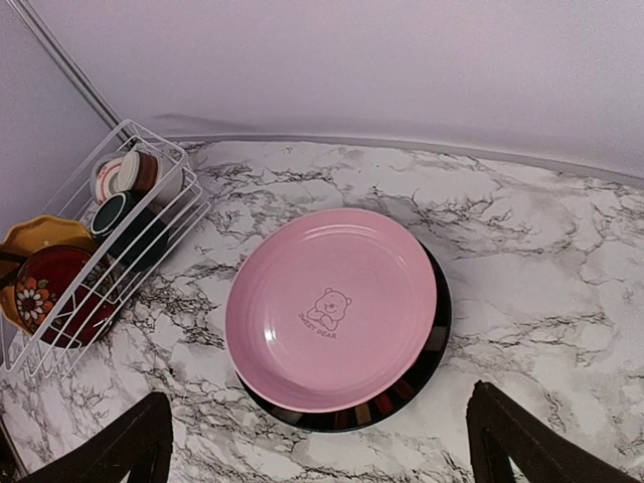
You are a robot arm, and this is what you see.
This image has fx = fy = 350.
To bring the tool in line with the black plate seen at [403, 387], nudge it right.
Moving straight along its axis, the tool tip reaches the level of the black plate seen at [403, 387] after 4.7 in.
The distance separating the pink plate seen at [332, 302] from the fingertips is 9.0 in.
